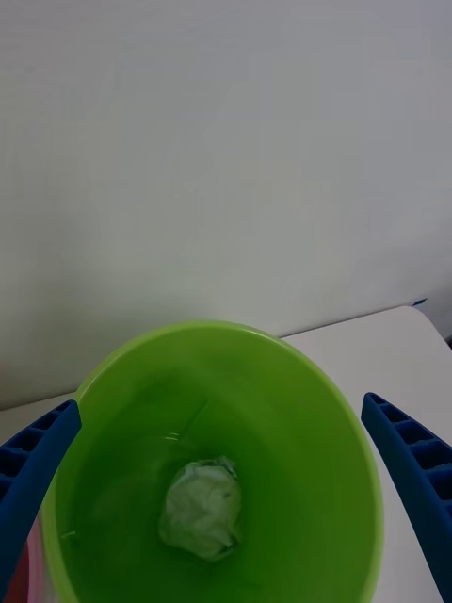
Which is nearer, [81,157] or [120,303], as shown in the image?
[81,157]

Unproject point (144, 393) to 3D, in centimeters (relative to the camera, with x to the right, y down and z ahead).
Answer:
(-5.6, 6.2, 25.6)

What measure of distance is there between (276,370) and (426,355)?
447mm

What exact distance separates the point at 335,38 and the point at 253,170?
8.1 cm

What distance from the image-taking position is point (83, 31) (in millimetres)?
143

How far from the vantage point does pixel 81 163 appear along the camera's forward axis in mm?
189

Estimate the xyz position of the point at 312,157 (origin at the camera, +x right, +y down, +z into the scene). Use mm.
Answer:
(59, -99, 250)

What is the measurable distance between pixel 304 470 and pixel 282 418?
0.04 m

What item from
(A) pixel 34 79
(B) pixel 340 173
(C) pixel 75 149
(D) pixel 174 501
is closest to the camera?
(A) pixel 34 79

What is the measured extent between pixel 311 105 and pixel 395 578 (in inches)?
17.75

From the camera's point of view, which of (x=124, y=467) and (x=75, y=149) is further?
(x=124, y=467)

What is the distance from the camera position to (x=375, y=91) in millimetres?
224

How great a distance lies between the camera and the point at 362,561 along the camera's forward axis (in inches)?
7.00

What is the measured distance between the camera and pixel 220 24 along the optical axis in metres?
0.16

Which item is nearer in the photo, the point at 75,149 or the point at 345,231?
the point at 75,149

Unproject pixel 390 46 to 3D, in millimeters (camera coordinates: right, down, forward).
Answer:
(91, -141, 202)

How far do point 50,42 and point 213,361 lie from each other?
18.6 centimetres

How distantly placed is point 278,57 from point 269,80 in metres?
0.01

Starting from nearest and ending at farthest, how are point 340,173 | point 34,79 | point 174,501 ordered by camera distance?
1. point 34,79
2. point 340,173
3. point 174,501

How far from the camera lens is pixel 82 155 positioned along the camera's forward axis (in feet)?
0.61

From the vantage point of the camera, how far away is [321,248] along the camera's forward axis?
1.167ft

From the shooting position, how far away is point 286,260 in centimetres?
34.9

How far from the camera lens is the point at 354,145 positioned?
0.839ft
